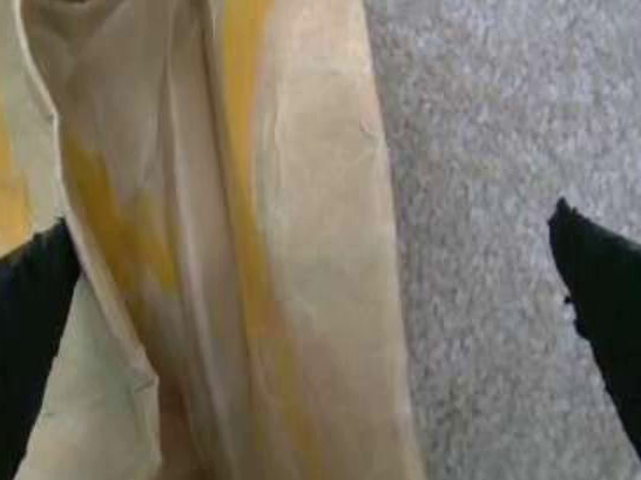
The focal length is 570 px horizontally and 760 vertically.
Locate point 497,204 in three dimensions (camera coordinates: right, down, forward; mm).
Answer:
(52, -8, 173)

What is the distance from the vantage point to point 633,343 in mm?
104

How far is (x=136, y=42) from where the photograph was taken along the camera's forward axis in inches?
6.59

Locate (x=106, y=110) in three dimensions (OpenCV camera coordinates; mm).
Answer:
(-64, -29, 165)

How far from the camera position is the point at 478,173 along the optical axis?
0.175 meters

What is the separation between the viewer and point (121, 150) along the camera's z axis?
0.164m

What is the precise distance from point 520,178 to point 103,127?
4.89 inches

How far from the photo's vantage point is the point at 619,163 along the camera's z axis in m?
0.181

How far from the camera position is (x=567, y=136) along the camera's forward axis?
0.595ft

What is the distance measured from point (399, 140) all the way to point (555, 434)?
2.96 inches

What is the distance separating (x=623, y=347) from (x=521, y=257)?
0.211 ft

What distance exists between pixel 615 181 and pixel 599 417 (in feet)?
0.178

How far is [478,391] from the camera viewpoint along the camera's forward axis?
16.0 centimetres

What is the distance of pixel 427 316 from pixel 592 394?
4.8 cm

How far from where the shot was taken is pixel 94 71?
0.546ft

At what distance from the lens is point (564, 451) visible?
0.160m

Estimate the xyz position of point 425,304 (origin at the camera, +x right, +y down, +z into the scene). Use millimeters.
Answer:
(29, 14, 164)

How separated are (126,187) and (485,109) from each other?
0.109 m
